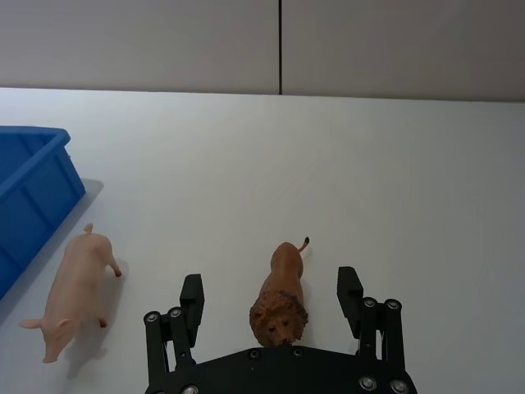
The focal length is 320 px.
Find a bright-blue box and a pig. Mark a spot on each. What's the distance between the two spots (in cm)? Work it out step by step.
Bright-blue box: at (41, 184), depth ≈ 29.1 cm
Pig: at (74, 300), depth ≈ 21.0 cm
Gap in the image plane ≈ 11.0 cm
Depth gap = 29.1 - 21.0 = 8.1 cm
Straight-line distance = √(gap in the image plane² + depth gap²) = √(11.0² + 8.1²) = 13.7 cm
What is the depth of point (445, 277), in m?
0.257
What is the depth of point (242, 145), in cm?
41.1
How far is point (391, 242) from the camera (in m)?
0.286
